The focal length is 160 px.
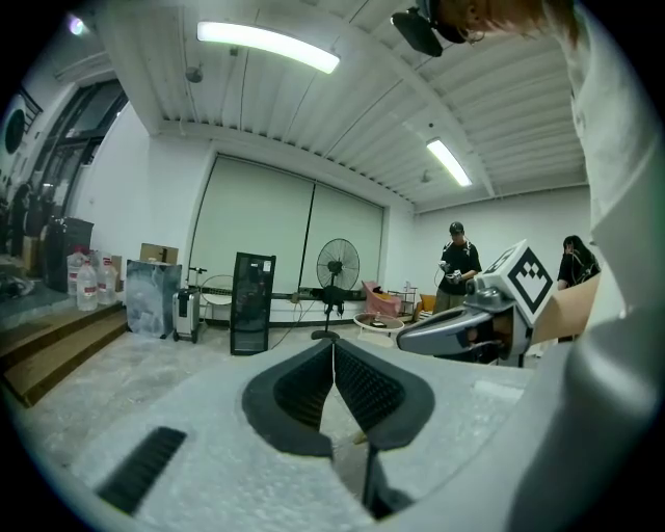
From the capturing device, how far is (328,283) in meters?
2.194

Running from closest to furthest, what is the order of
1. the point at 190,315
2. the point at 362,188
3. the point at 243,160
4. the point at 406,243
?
the point at 190,315
the point at 243,160
the point at 362,188
the point at 406,243

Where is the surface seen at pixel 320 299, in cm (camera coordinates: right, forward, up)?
(-21.4, 280.6, -70.3)

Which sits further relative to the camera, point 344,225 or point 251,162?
point 344,225

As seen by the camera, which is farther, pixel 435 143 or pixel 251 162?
pixel 251 162

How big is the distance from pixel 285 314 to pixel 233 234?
4.820 ft

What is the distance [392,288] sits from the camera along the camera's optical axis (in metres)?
3.458

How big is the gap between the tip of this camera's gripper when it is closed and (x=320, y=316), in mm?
2654

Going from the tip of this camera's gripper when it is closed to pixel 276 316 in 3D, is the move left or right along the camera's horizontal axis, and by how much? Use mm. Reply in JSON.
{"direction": "left", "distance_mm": 849}

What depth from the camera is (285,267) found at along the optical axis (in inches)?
100.59

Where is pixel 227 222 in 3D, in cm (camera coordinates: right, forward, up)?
(-160.1, 209.4, 58.7)

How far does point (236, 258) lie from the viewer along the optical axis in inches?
53.33

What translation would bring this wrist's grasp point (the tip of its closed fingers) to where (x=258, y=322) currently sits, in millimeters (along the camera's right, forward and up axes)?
(-756, 1331, -568)

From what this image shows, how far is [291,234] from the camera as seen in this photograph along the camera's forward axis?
8.524ft

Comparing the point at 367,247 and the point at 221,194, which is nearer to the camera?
the point at 221,194

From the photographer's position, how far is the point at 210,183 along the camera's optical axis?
1.933 m

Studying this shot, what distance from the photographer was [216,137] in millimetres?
1689

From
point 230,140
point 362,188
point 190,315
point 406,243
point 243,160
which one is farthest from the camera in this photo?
point 406,243

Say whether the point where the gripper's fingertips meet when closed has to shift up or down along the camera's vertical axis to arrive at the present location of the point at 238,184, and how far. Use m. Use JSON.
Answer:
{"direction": "up", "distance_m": 1.289}

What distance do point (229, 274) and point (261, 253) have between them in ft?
1.972

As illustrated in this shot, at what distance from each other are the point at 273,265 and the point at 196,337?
1251mm

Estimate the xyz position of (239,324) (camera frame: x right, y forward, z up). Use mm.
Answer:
(-915, 1356, -627)

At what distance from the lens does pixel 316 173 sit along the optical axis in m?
2.548

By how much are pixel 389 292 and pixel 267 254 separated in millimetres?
2561

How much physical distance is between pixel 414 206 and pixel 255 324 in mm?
4382

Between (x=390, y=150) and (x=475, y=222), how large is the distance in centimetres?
241.9

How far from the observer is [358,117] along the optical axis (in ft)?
5.344
